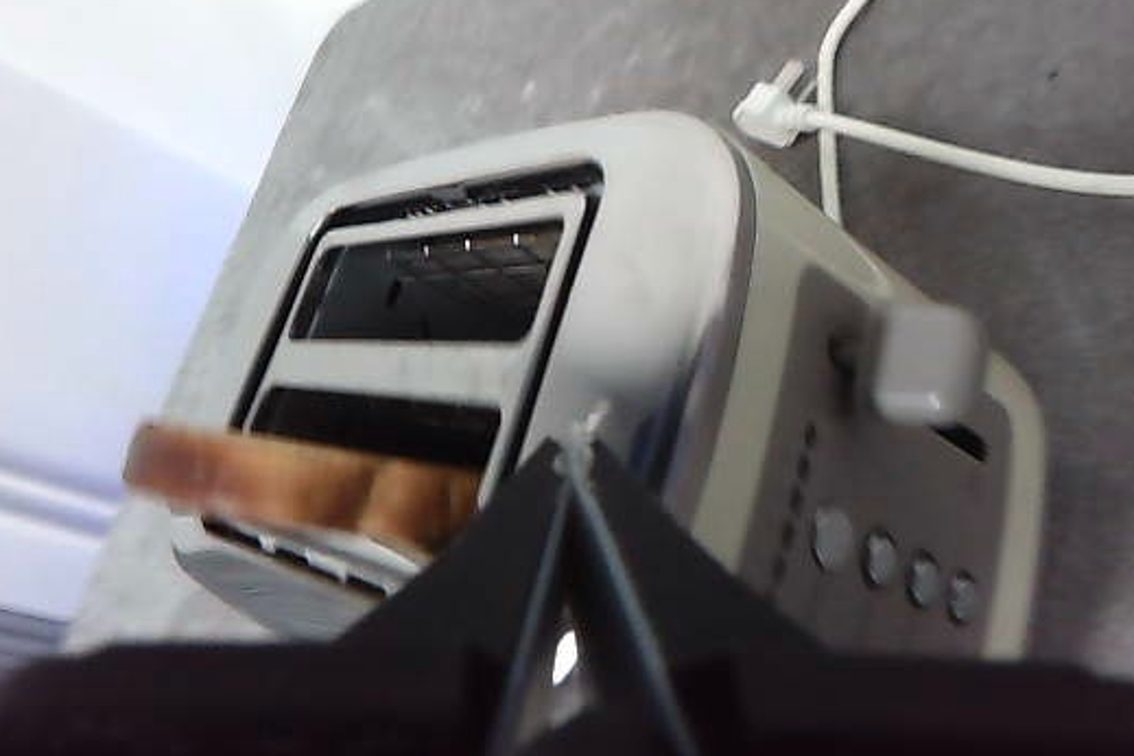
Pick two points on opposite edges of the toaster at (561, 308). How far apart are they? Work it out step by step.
Physical size ≈ 28.2 cm
Opposite edges: (301, 214), (1044, 485)
Size in pixels = √((1044 - 301)² + (485 - 214)²) = 791 px
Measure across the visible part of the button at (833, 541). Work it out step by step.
Physical size ≈ 1.4 cm
Opposite edges: (833, 508), (833, 569)
Size in pixels = 569 - 508 = 61 px
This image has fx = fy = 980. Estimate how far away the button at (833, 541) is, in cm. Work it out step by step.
Distance from the camera = focal length · physical size / size in pixels = 980 · 1.4 / 61 = 22.5 cm
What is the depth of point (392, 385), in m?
0.29
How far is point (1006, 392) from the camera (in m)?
0.30
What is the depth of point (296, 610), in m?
0.28
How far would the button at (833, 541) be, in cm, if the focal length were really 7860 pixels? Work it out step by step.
Distance from the camera = focal length · physical size / size in pixels = 7860 · 1.4 / 61 = 180.4 cm
